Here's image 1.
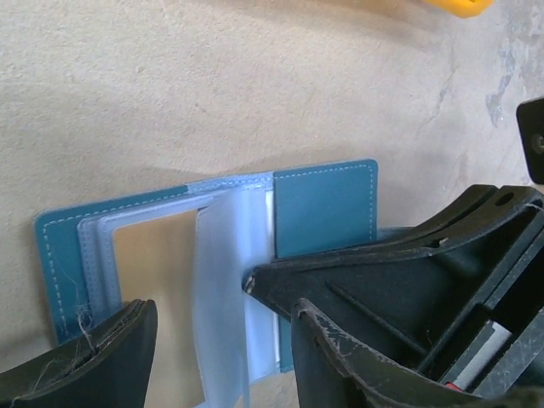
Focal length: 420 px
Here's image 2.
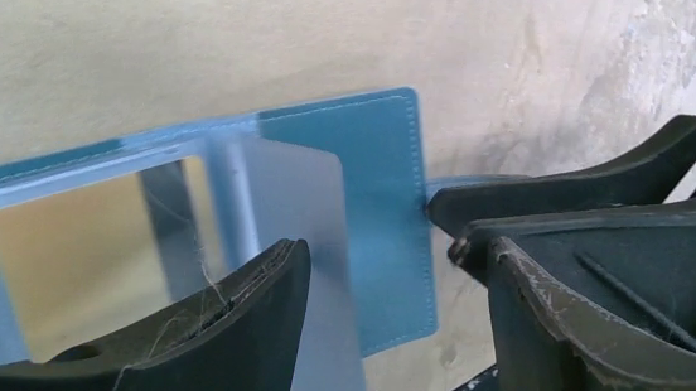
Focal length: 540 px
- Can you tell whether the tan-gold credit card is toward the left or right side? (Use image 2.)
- left
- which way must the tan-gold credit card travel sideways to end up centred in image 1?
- right
